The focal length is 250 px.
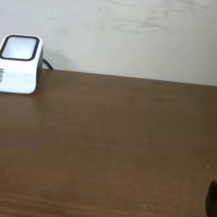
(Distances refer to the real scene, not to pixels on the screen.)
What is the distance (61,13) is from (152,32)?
0.21 metres

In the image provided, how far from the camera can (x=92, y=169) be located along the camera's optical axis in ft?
1.11

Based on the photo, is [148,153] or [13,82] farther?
[13,82]

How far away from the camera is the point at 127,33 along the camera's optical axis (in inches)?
22.64

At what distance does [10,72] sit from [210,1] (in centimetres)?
45.0

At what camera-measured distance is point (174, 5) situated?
1.788 ft

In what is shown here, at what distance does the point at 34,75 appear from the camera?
479 millimetres

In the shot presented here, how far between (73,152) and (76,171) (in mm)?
38

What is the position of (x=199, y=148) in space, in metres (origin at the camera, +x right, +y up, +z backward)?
(0.147, -0.065, -0.414)

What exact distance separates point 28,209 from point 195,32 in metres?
0.51

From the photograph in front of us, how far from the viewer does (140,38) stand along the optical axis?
0.58m

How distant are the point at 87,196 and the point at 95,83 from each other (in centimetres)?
32.2

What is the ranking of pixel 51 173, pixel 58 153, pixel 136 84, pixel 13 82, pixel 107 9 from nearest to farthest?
pixel 51 173
pixel 58 153
pixel 13 82
pixel 107 9
pixel 136 84

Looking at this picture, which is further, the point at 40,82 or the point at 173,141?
the point at 40,82

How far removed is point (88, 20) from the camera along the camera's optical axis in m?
0.56

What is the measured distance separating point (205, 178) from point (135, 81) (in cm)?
31.1

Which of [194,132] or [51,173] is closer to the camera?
[51,173]

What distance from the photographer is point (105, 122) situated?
0.44 metres

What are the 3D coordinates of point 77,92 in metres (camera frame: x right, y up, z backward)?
(-0.068, 0.035, -0.527)

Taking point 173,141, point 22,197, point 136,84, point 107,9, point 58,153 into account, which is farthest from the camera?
point 136,84

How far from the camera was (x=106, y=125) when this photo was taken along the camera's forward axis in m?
0.43

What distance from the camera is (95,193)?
305 mm

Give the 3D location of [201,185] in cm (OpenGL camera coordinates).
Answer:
(12.4, -10.3, -34.3)
